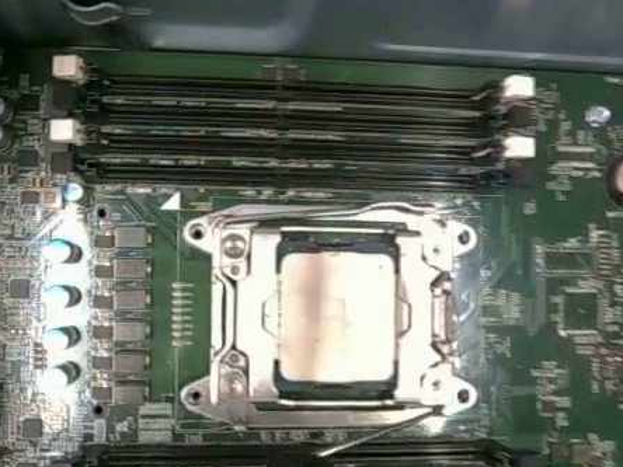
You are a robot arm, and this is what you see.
Operator: Are the camera and the thin metal lever located at (348, 446) separated by more than 40cm? Reply YES or NO.
Robot: NO.
Operator: Quick check: how far is the thin metal lever located at (348, 446) from the cpu located at (337, 319)?
Robot: 4.6cm.
Operator: quick q: point (609, 351) farther from cam than point (100, 326)? Reply YES or NO.
Robot: YES.
Operator: I'm wondering how far point (38, 269) is from point (387, 177).
Robot: 12.6cm.
